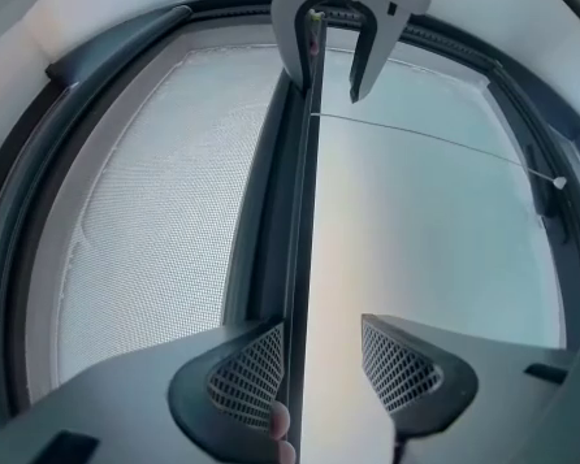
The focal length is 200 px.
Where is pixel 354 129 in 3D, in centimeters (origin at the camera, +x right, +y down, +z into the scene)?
(8.7, -14.5, 24.4)

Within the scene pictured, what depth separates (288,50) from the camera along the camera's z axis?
0.422ft

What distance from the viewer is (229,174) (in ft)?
0.75

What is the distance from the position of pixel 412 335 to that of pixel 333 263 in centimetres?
12.0

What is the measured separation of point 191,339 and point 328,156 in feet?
0.74

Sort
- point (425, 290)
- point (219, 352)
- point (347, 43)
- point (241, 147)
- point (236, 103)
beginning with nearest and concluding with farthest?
point (219, 352) → point (425, 290) → point (241, 147) → point (236, 103) → point (347, 43)

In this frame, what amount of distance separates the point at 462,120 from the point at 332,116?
10.42 inches

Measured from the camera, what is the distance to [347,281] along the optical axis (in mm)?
180

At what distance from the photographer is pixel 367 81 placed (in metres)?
0.14

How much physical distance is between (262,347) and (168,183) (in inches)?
8.94

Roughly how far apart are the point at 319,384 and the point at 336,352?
33 mm

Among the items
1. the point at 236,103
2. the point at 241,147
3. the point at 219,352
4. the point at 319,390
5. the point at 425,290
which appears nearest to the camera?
the point at 219,352

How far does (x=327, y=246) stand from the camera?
193mm

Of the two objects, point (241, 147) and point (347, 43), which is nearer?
point (241, 147)

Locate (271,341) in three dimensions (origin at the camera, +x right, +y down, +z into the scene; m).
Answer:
(-0.012, 0.060, 0.102)

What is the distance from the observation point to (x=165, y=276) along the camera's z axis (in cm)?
19.1

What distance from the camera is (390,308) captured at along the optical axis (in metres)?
0.17

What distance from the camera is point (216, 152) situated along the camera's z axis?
0.24m

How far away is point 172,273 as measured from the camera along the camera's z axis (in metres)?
0.19

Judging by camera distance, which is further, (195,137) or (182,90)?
(182,90)

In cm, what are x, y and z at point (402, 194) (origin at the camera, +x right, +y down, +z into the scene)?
(13.3, -4.5, 20.8)

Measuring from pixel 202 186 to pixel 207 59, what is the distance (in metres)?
0.35

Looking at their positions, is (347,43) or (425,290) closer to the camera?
(425,290)
